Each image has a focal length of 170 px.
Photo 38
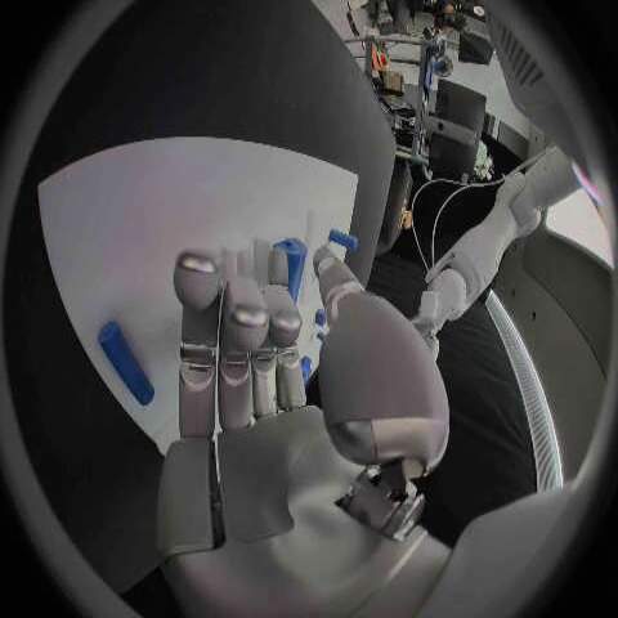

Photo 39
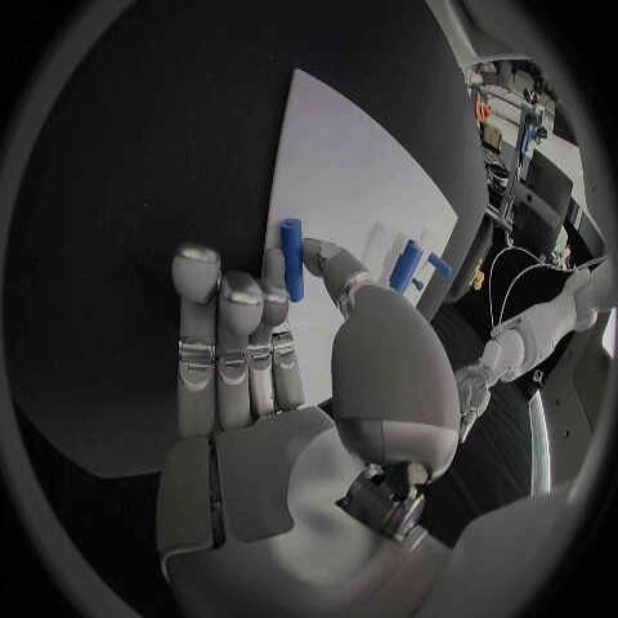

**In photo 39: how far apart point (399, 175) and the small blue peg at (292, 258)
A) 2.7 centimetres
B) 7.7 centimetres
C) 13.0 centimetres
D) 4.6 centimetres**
C

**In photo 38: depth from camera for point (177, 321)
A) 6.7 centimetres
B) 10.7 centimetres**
B

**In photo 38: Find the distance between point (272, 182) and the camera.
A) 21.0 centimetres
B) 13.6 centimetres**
B

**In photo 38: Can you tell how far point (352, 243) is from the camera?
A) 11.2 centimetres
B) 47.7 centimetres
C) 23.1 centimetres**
C

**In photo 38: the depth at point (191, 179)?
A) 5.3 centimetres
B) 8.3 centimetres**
B

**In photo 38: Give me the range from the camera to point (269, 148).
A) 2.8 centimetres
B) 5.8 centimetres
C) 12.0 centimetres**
C

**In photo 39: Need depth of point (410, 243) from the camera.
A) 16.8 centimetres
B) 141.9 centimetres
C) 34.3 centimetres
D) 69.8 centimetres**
A

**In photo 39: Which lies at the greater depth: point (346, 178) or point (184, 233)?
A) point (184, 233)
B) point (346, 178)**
B

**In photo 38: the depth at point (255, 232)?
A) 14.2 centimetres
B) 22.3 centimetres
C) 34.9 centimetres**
A

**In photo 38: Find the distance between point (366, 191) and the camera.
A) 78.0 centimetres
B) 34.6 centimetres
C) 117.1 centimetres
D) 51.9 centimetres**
B

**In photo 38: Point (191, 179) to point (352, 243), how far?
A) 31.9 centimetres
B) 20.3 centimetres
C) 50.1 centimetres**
B

